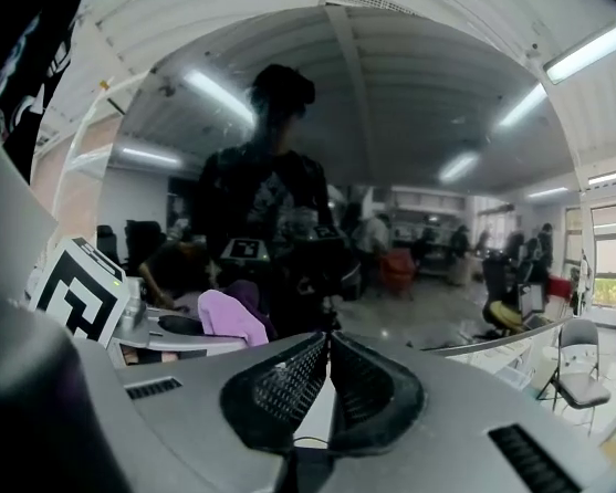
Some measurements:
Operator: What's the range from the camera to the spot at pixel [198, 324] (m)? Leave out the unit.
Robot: 0.169
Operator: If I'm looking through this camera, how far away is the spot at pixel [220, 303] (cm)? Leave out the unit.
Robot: 16.6
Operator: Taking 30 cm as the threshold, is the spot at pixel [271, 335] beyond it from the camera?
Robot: No
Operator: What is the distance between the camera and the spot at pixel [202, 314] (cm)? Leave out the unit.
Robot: 15.6
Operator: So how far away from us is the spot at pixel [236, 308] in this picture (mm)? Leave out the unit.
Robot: 175
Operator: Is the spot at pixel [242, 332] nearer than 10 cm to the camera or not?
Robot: No
